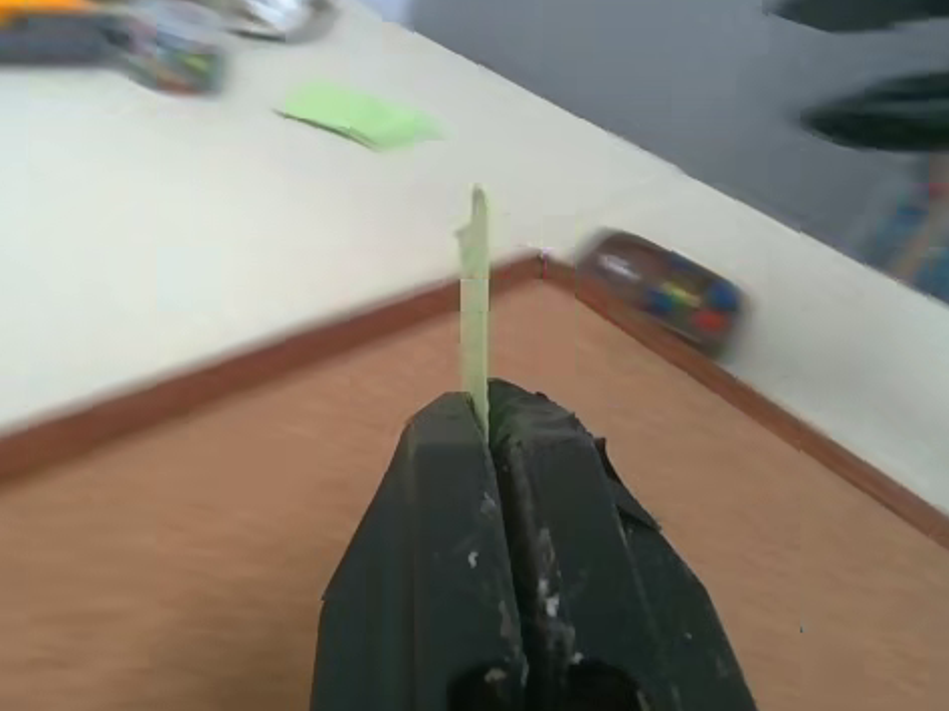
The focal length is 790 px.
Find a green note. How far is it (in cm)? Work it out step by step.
Position in the image: (370, 121)
Edges: (290, 96), (423, 138)
Size in the image = √((423 − 290)² + (138 − 96)²) = 139 px
Physical size ≈ 9.2 cm
Depth = focal length × physical size ÷ size in the image = 790 × 9.2 ÷ 139 = 52.3 cm
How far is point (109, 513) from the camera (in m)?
0.203
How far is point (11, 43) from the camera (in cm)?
43.6
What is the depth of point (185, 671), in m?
0.175
